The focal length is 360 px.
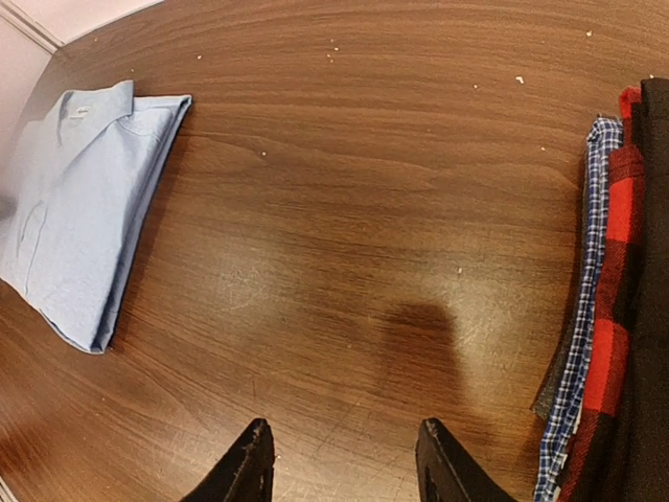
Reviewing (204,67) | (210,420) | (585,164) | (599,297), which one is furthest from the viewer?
(204,67)

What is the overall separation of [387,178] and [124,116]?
0.242 m

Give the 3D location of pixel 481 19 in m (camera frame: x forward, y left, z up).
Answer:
(0.214, -0.107, 0.173)

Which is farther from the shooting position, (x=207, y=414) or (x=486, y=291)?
(x=207, y=414)

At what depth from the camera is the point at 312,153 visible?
0.731 feet

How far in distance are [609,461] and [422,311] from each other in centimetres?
11.8

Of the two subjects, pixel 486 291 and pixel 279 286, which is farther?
pixel 279 286

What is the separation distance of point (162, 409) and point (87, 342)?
77mm

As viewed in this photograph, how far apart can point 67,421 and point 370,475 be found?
0.933 feet

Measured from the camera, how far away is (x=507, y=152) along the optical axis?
0.615ft

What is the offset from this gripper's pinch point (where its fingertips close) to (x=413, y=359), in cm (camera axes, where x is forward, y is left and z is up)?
(8.4, -3.7, -0.3)

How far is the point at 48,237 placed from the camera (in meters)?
0.249

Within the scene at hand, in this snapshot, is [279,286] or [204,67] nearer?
[279,286]

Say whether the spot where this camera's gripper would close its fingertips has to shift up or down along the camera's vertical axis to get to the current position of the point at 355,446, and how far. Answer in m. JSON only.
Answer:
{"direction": "down", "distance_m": 0.052}

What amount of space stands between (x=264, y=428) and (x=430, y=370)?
0.357ft

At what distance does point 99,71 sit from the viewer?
14.01 inches

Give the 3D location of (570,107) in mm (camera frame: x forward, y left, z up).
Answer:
(181, -148, 91)

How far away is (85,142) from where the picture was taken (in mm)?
260

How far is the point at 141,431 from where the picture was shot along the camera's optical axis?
21.1cm

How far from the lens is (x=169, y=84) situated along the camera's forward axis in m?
0.291

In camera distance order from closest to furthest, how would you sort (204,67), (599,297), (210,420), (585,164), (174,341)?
1. (599,297)
2. (585,164)
3. (210,420)
4. (174,341)
5. (204,67)

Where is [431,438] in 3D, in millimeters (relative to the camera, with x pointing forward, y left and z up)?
(82, -24, -50)

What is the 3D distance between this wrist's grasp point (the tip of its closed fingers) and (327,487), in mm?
112

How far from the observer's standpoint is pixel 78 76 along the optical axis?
14.94 inches

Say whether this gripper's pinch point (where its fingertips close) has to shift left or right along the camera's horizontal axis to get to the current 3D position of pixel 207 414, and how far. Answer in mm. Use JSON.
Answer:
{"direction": "left", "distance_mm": 87}

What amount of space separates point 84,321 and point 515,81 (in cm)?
35.2

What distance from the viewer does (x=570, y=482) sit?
0.290ft
